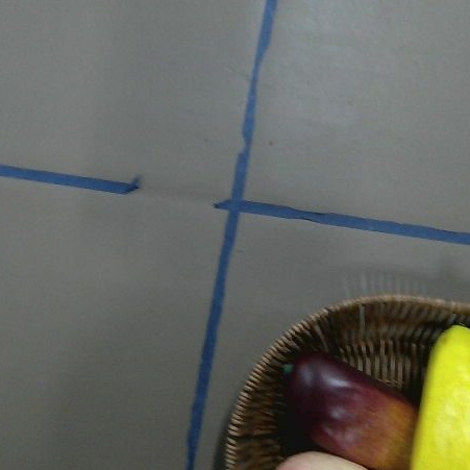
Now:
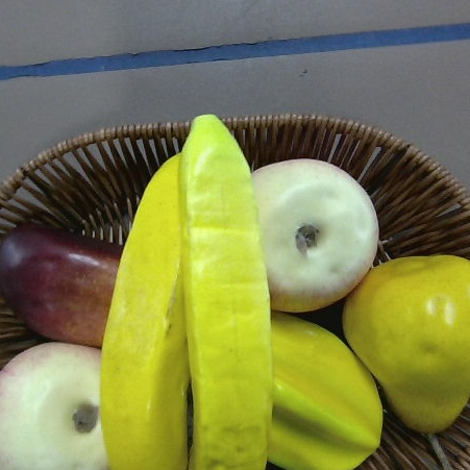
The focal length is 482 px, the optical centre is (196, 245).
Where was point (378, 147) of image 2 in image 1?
out of view
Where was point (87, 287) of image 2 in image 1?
[376, 419]
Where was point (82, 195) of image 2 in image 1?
[351, 332]
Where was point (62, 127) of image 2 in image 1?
[329, 267]
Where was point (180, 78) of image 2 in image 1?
[434, 252]
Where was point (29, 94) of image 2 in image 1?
[307, 235]
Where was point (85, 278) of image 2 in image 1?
[376, 413]
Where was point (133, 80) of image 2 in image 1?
[395, 244]
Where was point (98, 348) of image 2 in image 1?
[370, 469]
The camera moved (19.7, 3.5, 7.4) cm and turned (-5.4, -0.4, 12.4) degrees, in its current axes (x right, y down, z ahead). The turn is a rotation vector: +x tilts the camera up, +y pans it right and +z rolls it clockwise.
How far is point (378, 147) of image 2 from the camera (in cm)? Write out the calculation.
In image 1: out of view, so can't triangulate
Estimated depth ≈ 26.2 cm
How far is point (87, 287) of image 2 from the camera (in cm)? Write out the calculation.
In image 1: (376, 419)
Lens distortion: small
Without the rotation = (376, 419) rotated by (5.4, 0.4, -12.4) degrees = (403, 328)
Shift in x = 403 - 87 = 316 px
Pixels from centre = 403 - 196 = 207 px
Depth = (focal length * move right - pixels from centre * move ahead) / shift = (482 * 19.7 - 207 * 7.4) / 316 = (9495.4 - 1531.8) / 316 = 7963.6 / 316 = 25.2 cm
